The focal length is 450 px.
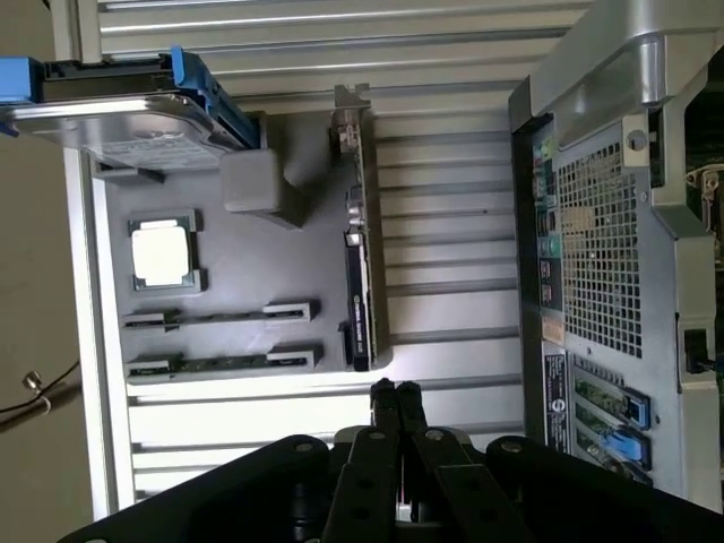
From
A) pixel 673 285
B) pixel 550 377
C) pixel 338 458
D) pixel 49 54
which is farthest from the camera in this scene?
pixel 49 54

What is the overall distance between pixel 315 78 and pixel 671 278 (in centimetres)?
28.7

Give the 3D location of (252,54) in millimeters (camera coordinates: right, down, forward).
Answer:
(-88, -180, 358)

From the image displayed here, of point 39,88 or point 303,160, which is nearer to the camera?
point 39,88

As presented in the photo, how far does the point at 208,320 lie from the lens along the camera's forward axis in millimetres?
339

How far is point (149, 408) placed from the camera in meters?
0.367

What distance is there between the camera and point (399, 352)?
0.363m

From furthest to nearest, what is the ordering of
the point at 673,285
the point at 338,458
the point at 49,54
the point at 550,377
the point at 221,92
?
1. the point at 49,54
2. the point at 550,377
3. the point at 221,92
4. the point at 673,285
5. the point at 338,458

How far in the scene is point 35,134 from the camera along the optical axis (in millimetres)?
228

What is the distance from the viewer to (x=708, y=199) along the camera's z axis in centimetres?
33.7

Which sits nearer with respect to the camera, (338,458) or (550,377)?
(338,458)

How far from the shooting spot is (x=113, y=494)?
0.369 meters

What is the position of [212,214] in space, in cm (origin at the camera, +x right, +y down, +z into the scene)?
(-11.7, -4.9, 34.9)

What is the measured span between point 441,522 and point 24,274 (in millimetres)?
1521

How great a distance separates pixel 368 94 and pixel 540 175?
0.148m

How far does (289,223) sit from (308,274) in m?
0.059

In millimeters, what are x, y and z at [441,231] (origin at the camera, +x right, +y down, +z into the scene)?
(65, -37, 359)

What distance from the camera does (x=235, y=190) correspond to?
0.213 metres

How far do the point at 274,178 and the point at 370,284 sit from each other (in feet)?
0.316

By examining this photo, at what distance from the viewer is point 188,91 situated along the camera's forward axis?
20.5 cm

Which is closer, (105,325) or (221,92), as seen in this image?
(221,92)

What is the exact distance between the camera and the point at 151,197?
1.148ft

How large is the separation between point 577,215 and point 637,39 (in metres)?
0.106
